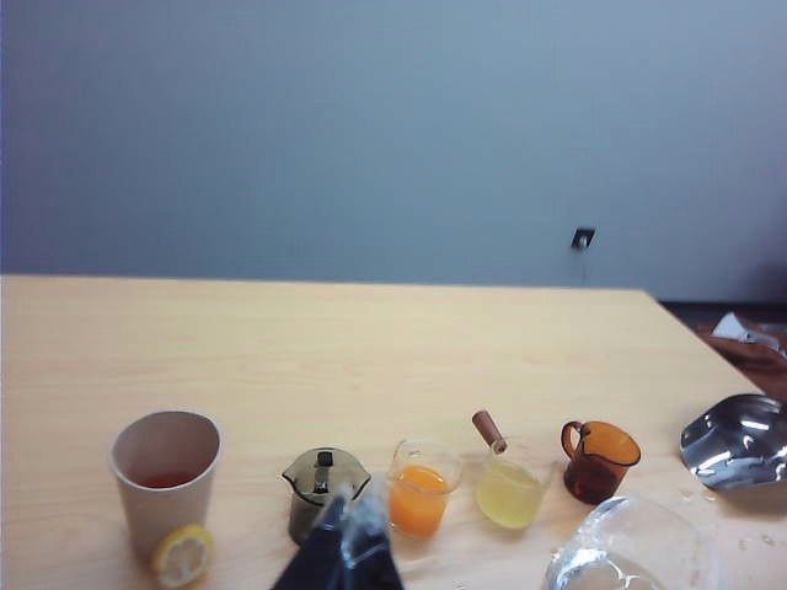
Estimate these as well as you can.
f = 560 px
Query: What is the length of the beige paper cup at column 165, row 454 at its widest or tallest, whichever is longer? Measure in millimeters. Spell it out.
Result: eighty-three millimetres
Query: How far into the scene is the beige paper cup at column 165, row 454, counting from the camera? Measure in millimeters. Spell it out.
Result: four hundred eleven millimetres
